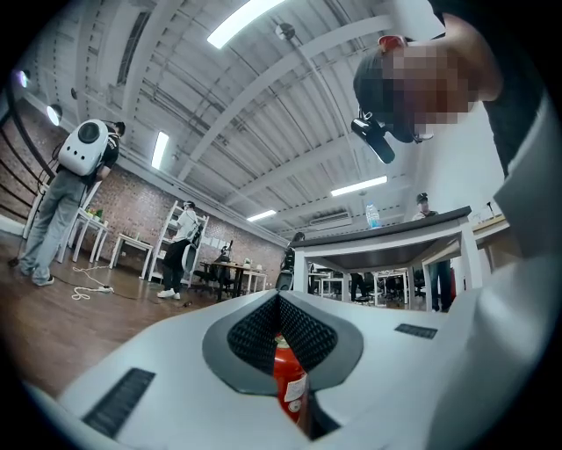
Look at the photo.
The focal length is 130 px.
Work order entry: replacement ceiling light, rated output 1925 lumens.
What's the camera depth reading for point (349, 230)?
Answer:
It's 544 centimetres away.
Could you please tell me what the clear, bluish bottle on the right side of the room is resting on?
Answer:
A dark-topped table with white legs.
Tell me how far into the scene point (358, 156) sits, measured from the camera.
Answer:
Roughly 252 centimetres.
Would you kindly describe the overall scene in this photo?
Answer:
This is a large indoor workspace with a brick wall, a wooden-looking floor and bright strip lights on a high ceiling. Several people are standing around among tables and shelves. The jaws of a gripper fill the foreground.
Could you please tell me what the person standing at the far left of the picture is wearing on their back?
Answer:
It is a white backpack with a round dark part on it.
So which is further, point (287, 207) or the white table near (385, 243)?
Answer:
Point (287, 207).
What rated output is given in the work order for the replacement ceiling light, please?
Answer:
1925 lumens
